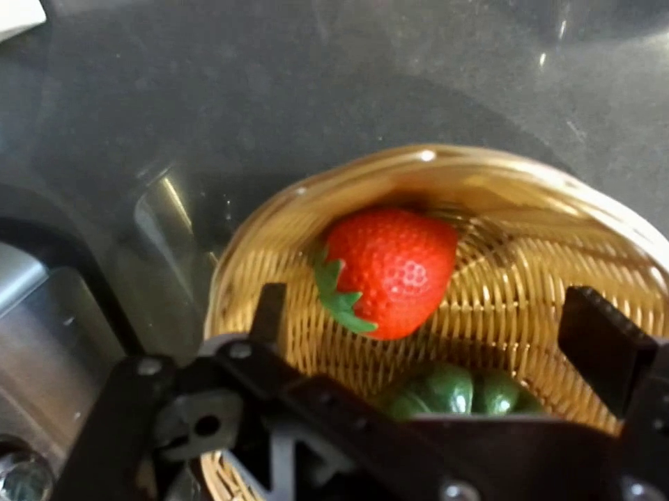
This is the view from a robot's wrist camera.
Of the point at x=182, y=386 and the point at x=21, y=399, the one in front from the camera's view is the point at x=182, y=386.
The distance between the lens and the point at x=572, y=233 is 15.7 cm.
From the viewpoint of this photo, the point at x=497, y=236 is 18.6 cm away.
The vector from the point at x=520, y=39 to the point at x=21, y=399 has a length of 21.1 cm.
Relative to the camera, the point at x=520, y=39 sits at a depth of 16.0 cm.
